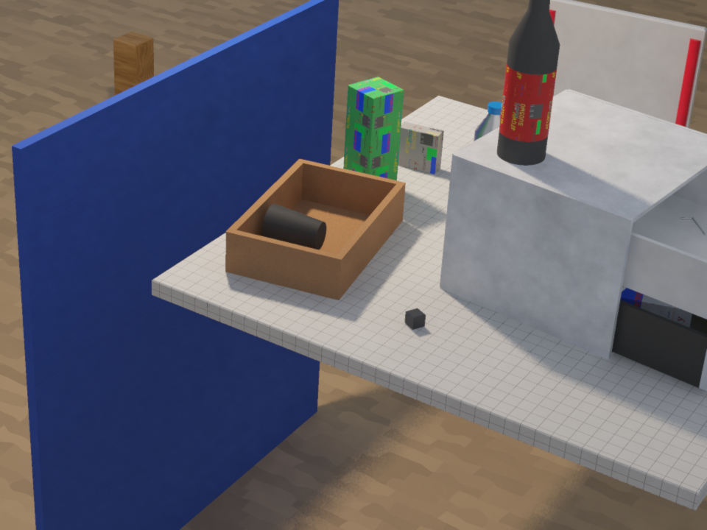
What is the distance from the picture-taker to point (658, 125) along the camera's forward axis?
2494 mm

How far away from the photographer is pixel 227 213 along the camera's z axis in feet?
10.134

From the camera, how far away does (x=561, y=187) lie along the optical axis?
2278mm

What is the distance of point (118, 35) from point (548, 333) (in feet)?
12.306

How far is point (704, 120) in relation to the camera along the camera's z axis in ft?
17.715

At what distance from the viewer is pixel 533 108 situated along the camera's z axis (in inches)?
90.12

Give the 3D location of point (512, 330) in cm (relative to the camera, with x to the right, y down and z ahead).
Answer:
(24.7, 10.3, 237.4)

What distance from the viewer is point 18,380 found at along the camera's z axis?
3781mm

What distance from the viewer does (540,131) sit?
91.09 inches

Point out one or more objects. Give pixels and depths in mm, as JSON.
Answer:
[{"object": "box", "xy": [420, 148], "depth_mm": 2821}]

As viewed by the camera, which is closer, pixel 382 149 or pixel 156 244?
pixel 382 149

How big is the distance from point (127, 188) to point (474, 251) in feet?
2.335

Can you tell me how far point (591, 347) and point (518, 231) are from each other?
0.209m

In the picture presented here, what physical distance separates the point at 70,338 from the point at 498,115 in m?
0.868

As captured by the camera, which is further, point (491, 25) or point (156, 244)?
point (491, 25)

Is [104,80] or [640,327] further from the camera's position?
[104,80]

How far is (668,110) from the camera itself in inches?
153.91

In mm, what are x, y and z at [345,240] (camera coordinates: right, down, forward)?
(-13, -42, 2590)
